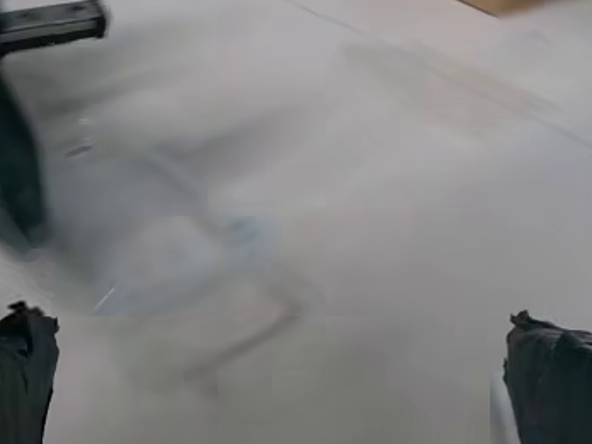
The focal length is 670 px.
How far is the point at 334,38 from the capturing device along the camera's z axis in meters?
0.383

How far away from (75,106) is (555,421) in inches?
10.45

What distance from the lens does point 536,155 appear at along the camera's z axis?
0.989 ft

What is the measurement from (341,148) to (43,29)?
0.129 meters

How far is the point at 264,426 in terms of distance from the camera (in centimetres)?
18.4

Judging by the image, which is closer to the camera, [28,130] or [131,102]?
[28,130]

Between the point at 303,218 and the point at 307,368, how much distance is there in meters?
0.070

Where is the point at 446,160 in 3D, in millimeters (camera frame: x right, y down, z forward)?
(62, -25, 294)

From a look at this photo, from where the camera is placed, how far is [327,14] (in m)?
0.406

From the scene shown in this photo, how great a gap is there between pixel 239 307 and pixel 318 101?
140mm

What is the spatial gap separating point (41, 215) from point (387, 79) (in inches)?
8.06

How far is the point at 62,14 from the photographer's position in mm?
251

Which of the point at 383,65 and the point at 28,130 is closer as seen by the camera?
the point at 28,130

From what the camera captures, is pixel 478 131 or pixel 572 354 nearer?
pixel 572 354

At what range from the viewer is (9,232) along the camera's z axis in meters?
0.195

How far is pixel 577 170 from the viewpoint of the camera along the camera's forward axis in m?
0.295

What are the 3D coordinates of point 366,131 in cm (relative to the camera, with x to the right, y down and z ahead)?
(3.0, -3.9, 30.8)

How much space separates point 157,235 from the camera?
24.2 cm

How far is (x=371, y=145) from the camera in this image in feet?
0.982

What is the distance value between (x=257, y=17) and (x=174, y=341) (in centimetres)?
24.4

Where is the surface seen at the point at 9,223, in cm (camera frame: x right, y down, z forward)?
(-8.7, 0.0, 19.5)

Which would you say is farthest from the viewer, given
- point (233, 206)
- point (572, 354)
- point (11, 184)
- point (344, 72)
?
point (344, 72)

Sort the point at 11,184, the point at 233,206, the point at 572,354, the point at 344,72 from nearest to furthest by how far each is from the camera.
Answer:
the point at 572,354, the point at 11,184, the point at 233,206, the point at 344,72
